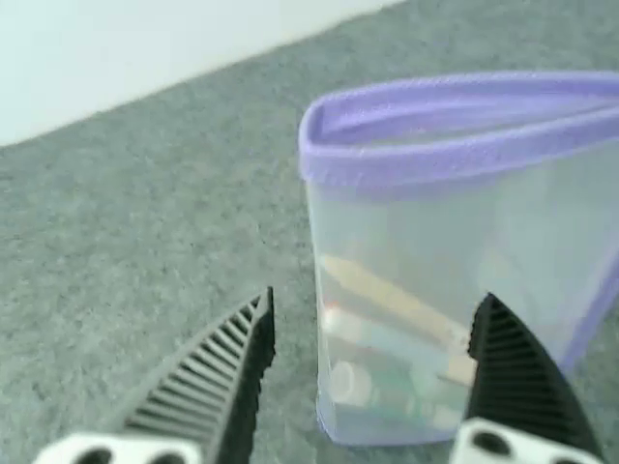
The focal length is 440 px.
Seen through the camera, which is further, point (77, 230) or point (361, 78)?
point (361, 78)

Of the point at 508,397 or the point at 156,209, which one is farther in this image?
the point at 156,209

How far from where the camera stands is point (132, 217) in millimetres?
377

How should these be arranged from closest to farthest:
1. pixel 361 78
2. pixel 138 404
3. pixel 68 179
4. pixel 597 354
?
1. pixel 138 404
2. pixel 597 354
3. pixel 68 179
4. pixel 361 78

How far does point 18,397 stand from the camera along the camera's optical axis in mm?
293

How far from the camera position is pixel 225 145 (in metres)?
0.420

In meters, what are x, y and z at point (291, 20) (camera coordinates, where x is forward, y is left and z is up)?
(0.496, 0.018, 0.240)

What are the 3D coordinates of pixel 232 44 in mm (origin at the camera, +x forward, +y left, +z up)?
(483, 82, 207)

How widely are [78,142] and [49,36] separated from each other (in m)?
0.098

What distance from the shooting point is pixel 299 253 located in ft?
1.128

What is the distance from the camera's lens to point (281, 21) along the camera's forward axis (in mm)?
492

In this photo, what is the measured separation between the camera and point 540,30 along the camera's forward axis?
49.0 centimetres

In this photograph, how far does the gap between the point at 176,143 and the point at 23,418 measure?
0.848 feet

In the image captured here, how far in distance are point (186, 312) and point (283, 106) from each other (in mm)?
235

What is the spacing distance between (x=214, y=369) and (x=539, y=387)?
0.221 feet

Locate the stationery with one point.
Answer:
[387,330]

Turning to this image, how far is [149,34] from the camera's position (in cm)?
43.4

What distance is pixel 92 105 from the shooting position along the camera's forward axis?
1.492ft
